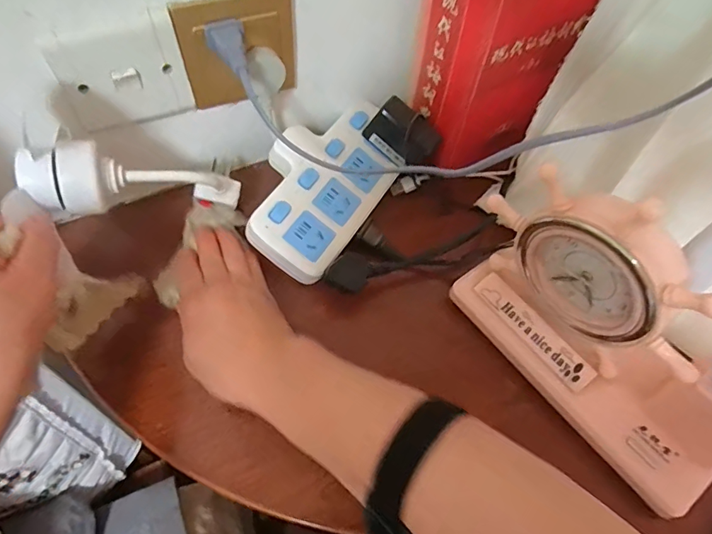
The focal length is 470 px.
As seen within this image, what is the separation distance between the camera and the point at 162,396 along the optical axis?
0.357 meters

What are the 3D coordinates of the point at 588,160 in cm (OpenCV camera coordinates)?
(20.7, -9.5, 42.7)

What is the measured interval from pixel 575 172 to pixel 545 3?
0.485 feet

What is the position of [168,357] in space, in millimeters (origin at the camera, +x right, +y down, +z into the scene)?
(-148, 71, 370)

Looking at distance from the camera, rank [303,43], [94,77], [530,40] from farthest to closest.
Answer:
[303,43] → [530,40] → [94,77]

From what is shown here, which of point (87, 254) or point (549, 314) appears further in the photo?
point (87, 254)

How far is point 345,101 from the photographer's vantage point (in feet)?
1.543

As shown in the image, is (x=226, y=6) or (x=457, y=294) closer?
(x=226, y=6)

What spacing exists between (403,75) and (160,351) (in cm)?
34.2

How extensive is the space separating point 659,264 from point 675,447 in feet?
0.479

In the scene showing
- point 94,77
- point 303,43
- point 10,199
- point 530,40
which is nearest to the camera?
point 10,199

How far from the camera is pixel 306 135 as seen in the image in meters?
0.415

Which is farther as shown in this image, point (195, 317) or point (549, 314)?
point (549, 314)

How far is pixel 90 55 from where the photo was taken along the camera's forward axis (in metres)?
0.319

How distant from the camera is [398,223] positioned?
1.513 feet

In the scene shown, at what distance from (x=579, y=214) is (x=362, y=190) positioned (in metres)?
0.186

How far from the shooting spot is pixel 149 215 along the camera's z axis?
1.472 feet

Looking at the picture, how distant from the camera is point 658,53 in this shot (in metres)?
0.347

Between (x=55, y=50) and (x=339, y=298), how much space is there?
0.268m

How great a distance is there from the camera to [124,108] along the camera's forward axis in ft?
1.188

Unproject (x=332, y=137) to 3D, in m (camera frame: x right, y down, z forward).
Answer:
(-0.022, -0.117, 0.427)

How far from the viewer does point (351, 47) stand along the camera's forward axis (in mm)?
440

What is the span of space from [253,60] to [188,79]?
54 mm
